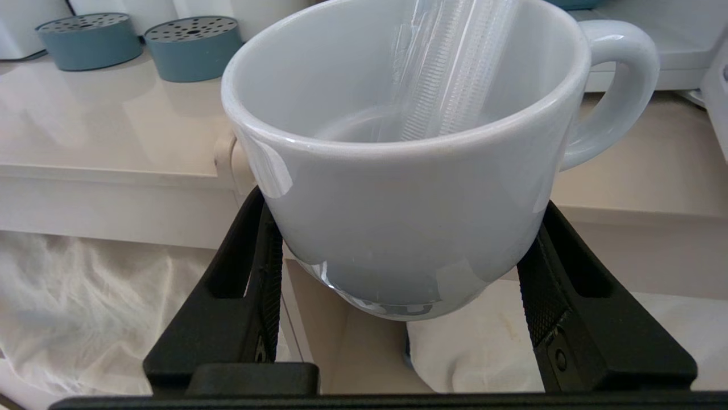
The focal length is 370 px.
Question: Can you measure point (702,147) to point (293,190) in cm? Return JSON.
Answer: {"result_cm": 39.3}

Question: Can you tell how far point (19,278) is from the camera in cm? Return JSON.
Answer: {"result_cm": 70.9}

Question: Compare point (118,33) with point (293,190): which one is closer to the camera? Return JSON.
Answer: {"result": "point (293,190)"}

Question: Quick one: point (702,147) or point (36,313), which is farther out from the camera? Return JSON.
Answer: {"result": "point (36,313)"}

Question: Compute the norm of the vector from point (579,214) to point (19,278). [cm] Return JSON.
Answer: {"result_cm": 94.0}

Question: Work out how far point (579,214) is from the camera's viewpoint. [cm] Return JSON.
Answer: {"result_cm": 27.1}

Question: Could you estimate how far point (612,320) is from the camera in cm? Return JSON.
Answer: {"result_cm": 7.2}

